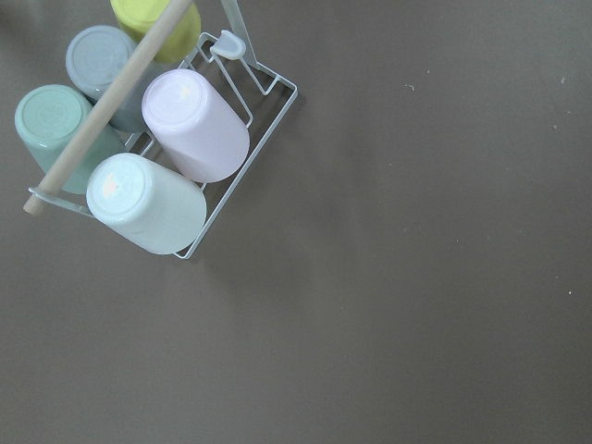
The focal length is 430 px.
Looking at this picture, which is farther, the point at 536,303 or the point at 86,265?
the point at 86,265

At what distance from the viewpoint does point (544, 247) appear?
448mm

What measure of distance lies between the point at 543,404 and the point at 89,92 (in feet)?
1.660

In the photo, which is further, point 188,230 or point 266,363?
point 266,363

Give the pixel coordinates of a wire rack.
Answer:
(241, 171)

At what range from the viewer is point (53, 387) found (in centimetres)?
45.9

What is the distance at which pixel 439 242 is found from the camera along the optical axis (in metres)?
0.455

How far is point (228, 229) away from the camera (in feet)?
1.542

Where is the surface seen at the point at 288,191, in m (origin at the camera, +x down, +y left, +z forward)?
(-0.036, 0.009, 0.472)

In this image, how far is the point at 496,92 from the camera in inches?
18.59

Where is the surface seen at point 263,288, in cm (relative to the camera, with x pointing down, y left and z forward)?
(6.8, 3.6, 46.0)

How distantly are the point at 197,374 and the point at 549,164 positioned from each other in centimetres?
43.5

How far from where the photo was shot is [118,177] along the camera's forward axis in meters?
0.319

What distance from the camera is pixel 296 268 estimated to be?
460mm

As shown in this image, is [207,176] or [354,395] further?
[354,395]

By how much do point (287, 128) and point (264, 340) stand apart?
233 mm

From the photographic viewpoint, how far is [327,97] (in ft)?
1.584

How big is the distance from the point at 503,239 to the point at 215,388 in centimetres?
34.0
